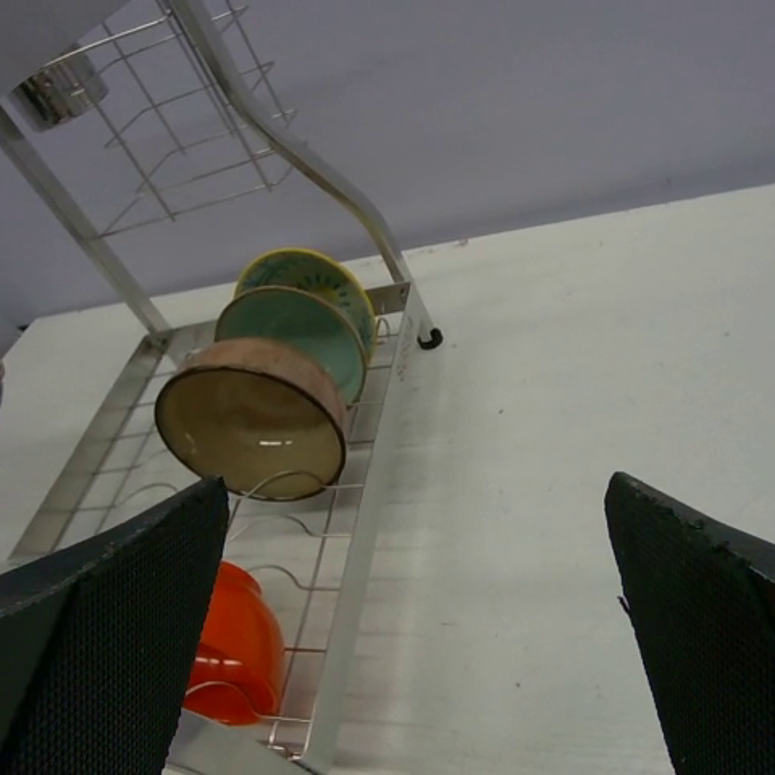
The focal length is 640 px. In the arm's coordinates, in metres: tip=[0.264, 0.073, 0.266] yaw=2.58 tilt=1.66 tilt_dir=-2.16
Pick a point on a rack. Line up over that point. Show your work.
Rack: at (307, 549)
Where the gripper would land: (589, 771)
Offset right in the image ≈ -0.180 m
Offset up in the image ≈ 0.163 m
Image right, in the arm's axes = (cos(yaw), sin(yaw)) = (cos(2.58), sin(2.58)) = (-0.846, 0.533)
Image up, in the arm's axes = (-sin(yaw), cos(yaw)) = (-0.533, -0.846)
Move = offset right · image right + offset up · image up = -0.180 · (-0.846, 0.533) + 0.163 · (-0.533, -0.846) = (0.065, -0.234) m
Target = tip + move = (0.264, 0.073) + (0.065, -0.234) = (0.329, -0.161) m
Distance to move = √(0.065² + (-0.234)²) = 0.243 m
Lined up before the move (within 0.02 m)? 0.243 ≥ 0.02, so no
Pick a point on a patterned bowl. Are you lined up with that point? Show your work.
Patterned bowl: at (307, 270)
Where the gripper would land: (589, 771)
Offset right in the image ≈ -0.134 m
Offset up in the image ≈ 0.321 m
Image right, in the arm's axes = (cos(yaw), sin(yaw)) = (cos(2.58), sin(2.58)) = (-0.846, 0.533)
Image up, in the arm's axes = (-sin(yaw), cos(yaw)) = (-0.533, -0.846)
Move = offset right · image right + offset up · image up = -0.134 · (-0.846, 0.533) + 0.321 · (-0.533, -0.846) = (-0.058, -0.343) m
Target = tip + move = (0.264, 0.073) + (-0.058, -0.343) = (0.206, -0.270) m
Distance to move = √((-0.058)² + (-0.343)²) = 0.348 m
Lined up (within 0.02 m)? 0.348 ≥ 0.02, so no
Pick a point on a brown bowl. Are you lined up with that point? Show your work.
Brown bowl: at (251, 412)
Where the gripper would land: (589, 771)
Offset right in the image ≈ -0.182 m
Offset up in the image ≈ 0.218 m
Image right, in the arm's axes = (cos(yaw), sin(yaw)) = (cos(2.58), sin(2.58)) = (-0.846, 0.533)
Image up, in the arm's axes = (-sin(yaw), cos(yaw)) = (-0.533, -0.846)
Move = offset right · image right + offset up · image up = -0.182 · (-0.846, 0.533) + 0.218 · (-0.533, -0.846) = (0.038, -0.281) m
Target = tip + move = (0.264, 0.073) + (0.038, -0.281) = (0.302, -0.208) m
Distance to move = √(0.038² + (-0.281)²) = 0.284 m
Lined up (within 0.02 m)? 0.284 ≥ 0.02, so no
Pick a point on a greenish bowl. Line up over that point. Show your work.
Greenish bowl: at (278, 314)
Where the gripper would land: (589, 771)
Offset right in the image ≈ -0.160 m
Offset up in the image ≈ 0.292 m
Image right, in the arm's axes = (cos(yaw), sin(yaw)) = (cos(2.58), sin(2.58)) = (-0.846, 0.533)
Image up, in the arm's axes = (-sin(yaw), cos(yaw)) = (-0.533, -0.846)
Move = offset right · image right + offset up · image up = -0.160 · (-0.846, 0.533) + 0.292 · (-0.533, -0.846) = (-0.020, -0.332) m
Target = tip + move = (0.264, 0.073) + (-0.020, -0.332) = (0.244, -0.259) m
Distance to move = √((-0.020)² + (-0.332)²) = 0.333 m
Lined up before the move (within 0.02 m)? 0.333 ≥ 0.02, so no
